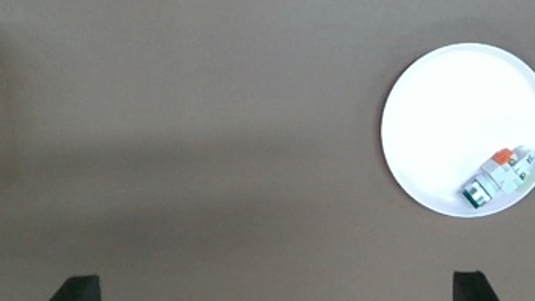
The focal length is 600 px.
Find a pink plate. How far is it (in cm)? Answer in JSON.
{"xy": [452, 111], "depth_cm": 63.9}
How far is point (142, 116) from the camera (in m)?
0.646
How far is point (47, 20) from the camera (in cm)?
64.3
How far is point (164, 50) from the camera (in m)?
0.644
